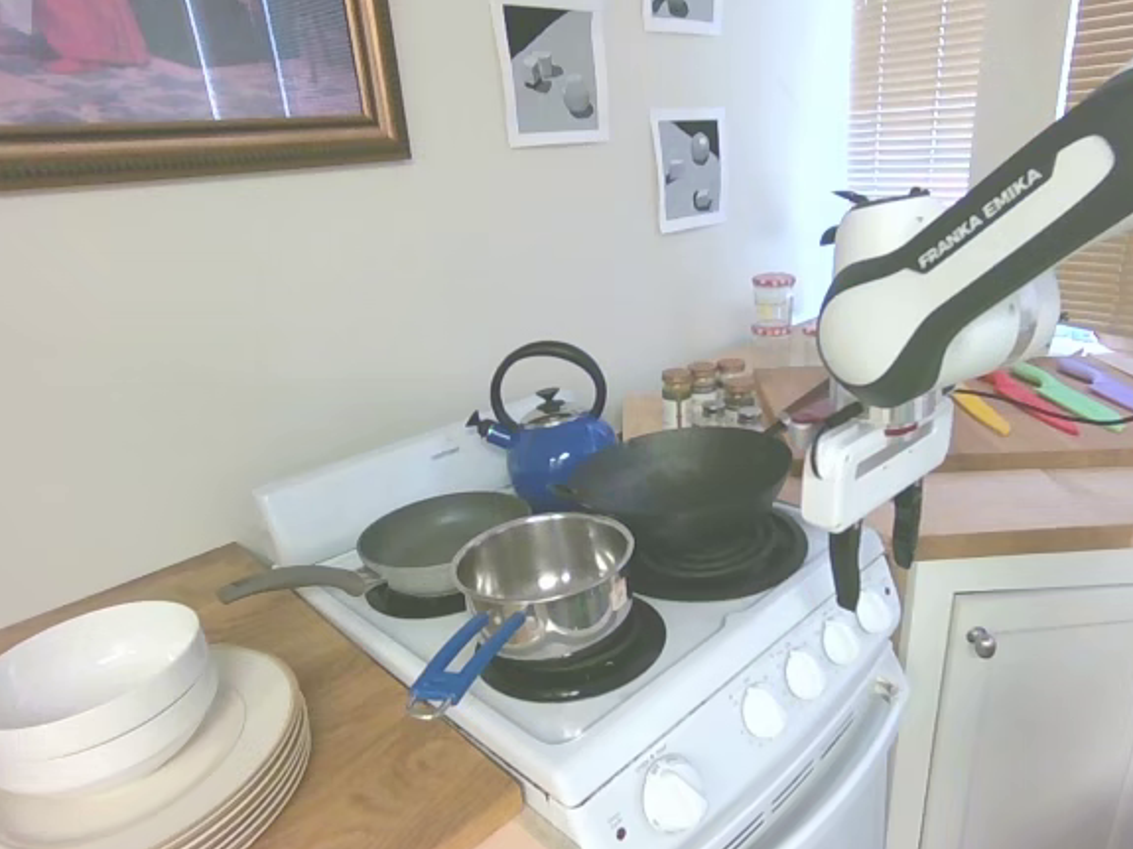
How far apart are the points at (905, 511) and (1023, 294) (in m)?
0.27
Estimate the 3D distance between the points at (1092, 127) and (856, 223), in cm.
22.3
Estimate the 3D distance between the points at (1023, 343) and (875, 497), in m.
0.18
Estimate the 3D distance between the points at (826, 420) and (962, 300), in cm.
17.8
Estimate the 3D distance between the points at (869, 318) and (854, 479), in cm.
17.6
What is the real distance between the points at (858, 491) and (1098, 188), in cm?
30.2
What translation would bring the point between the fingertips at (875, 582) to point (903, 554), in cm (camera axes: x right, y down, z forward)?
3.2, -2.4, 1.5
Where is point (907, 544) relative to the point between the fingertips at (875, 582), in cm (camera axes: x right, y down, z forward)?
3.3, -3.4, 0.9
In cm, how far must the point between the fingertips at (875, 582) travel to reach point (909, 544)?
4.9
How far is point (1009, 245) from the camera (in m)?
0.42
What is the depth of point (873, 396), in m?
0.52
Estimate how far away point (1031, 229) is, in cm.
40.7
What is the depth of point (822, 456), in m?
0.61
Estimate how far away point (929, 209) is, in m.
0.57
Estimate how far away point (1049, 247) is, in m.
0.40
